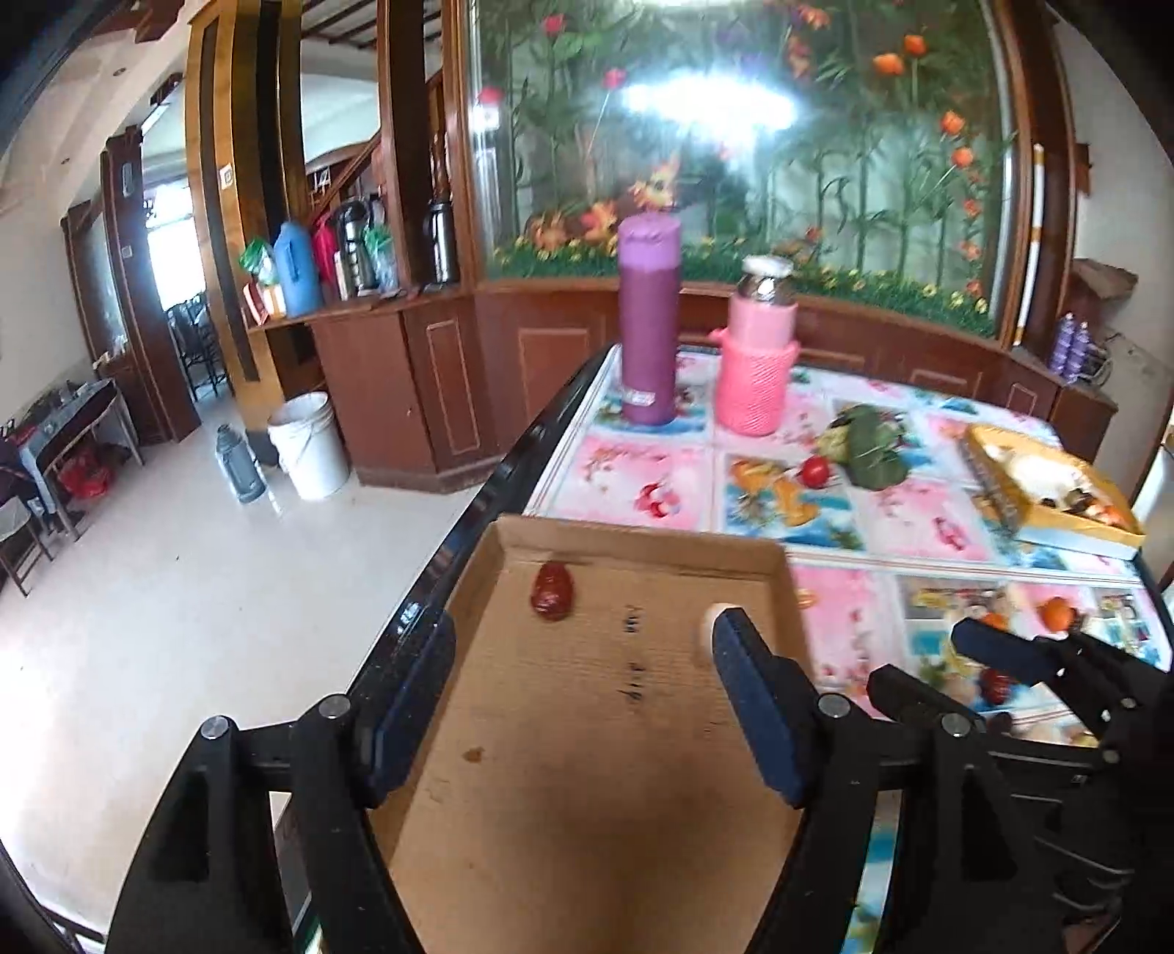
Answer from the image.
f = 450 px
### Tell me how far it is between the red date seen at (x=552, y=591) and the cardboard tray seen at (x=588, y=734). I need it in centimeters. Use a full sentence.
The segment joining the red date and the cardboard tray has a length of 9.3 centimetres.

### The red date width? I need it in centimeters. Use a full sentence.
For the red date, the width is 2.9 centimetres.

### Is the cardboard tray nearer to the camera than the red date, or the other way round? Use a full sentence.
Of the red date and the cardboard tray, the camera is closer to the cardboard tray.

